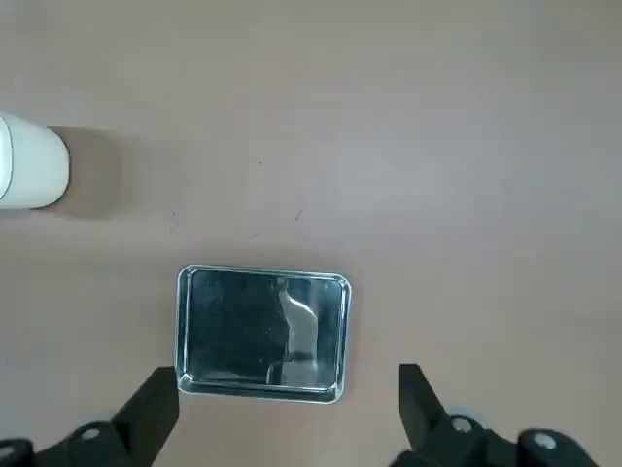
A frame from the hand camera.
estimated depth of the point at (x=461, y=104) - 0.567 metres
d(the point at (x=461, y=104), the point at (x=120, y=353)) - 0.656 metres
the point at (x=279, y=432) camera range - 0.600 metres
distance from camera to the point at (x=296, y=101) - 0.570 metres
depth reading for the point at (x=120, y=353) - 0.592 metres
